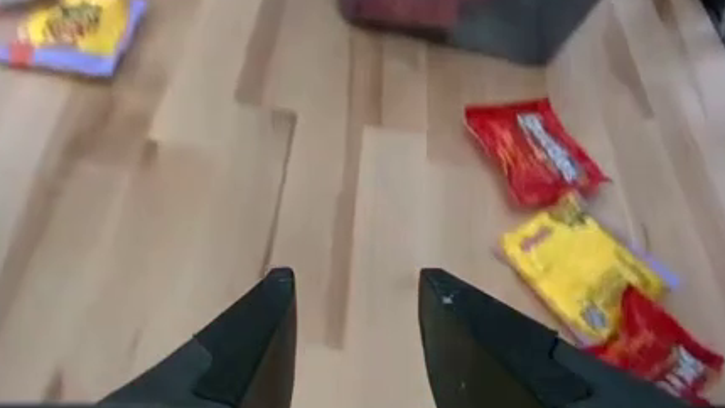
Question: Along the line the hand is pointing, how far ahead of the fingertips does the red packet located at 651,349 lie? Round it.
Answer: It's 13 centimeters.

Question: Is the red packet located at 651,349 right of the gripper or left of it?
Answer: The red packet located at 651,349? right.

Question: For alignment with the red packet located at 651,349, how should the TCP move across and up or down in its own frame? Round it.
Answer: It's 16 centimeters right and 11 centimeters down in the gripper's frame.

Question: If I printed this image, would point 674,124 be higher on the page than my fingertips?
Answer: Yes.

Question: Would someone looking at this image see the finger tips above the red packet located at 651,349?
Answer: Yes.

